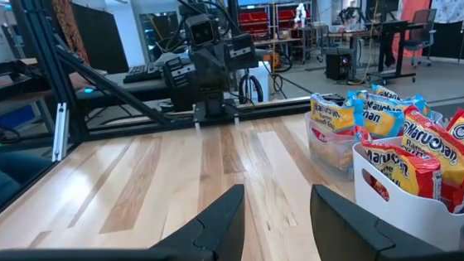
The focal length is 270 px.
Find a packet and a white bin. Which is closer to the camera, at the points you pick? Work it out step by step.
Packet: at (427, 139), depth ≈ 30.7 cm
White bin: at (418, 215), depth ≈ 24.9 cm
Depths: 24.9 < 30.7
Answer: white bin
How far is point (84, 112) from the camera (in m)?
0.73
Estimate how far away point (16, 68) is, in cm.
95.7
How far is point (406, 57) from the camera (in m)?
4.30
